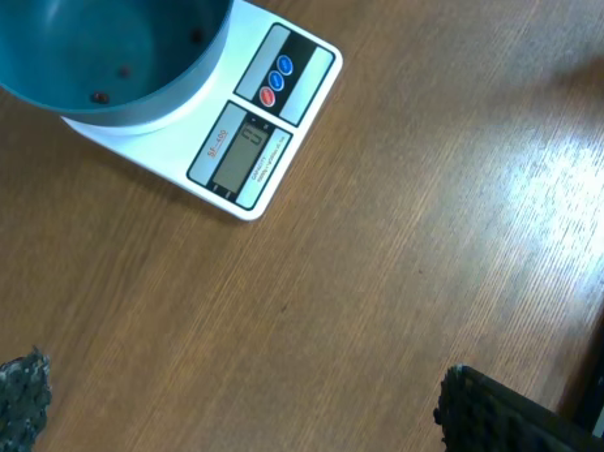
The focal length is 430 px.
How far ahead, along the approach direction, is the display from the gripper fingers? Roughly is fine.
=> About 24 centimeters
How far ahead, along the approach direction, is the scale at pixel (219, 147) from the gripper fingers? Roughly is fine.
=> About 24 centimeters
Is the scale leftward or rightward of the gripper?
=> Left
